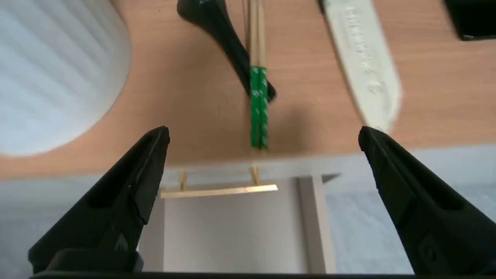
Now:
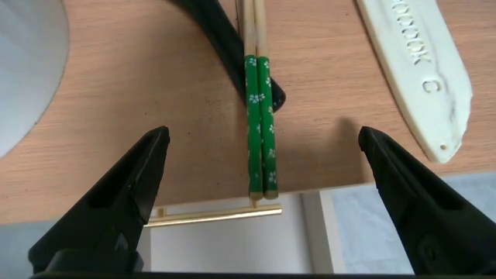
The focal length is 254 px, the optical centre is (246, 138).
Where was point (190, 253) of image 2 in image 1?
[199, 237]
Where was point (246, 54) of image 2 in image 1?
[251, 65]
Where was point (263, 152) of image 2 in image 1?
[260, 125]
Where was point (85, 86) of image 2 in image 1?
[141, 85]
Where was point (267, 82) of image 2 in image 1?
[264, 82]
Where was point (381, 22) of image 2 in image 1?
[344, 45]
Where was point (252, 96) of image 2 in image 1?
[253, 91]
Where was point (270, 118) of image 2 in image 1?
[265, 105]
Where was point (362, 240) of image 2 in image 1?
[358, 240]
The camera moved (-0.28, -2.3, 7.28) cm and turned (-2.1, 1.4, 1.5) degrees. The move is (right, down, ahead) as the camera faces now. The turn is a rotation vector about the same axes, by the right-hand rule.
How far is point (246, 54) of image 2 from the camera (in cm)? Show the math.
Match in image 1: (251, 65)
Lens distortion: small
Corrected for the turn = (251, 65) rotated by (2.1, -1.4, -1.5) degrees = (243, 55)
Disparity in x = 243 - 246 = -3 px, too small to triangulate
Estimated depth ≈ 14.3 cm
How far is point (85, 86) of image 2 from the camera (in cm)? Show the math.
Match in image 1: (141, 85)
Lens distortion: small
Corrected for the turn = (141, 85) rotated by (2.1, -1.4, -1.5) degrees = (131, 78)
Disparity in x = 131 - 85 = 46 px
Pixels from centre = 131 - 246 = -115 px
Depth = (focal length · move right - pixels from centre · move ahead) / disparity = (254 · (-0.28) - (-115) · 7.28) / 46 = (-71.12 - (-837.2)) / 46 = 766.08 / 46 = 16.7 cm
